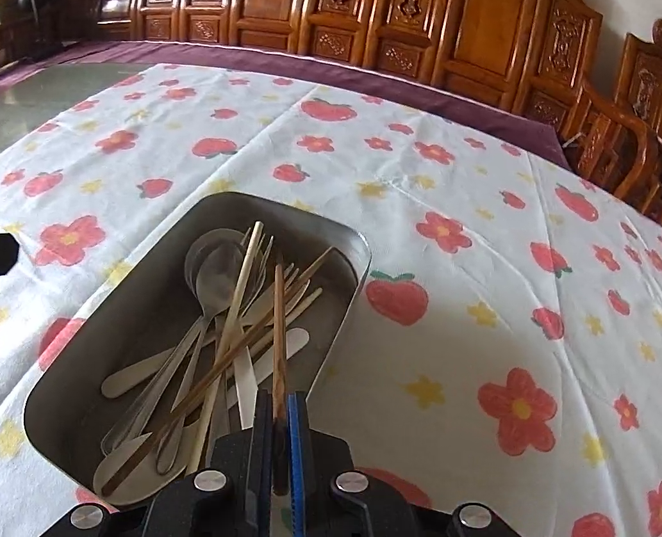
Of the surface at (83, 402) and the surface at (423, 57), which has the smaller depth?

surface at (83, 402)

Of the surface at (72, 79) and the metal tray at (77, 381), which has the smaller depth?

metal tray at (77, 381)

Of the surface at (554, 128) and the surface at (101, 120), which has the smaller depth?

surface at (101, 120)

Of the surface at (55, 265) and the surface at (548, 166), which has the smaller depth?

surface at (55, 265)

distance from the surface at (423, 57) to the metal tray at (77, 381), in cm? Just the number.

124

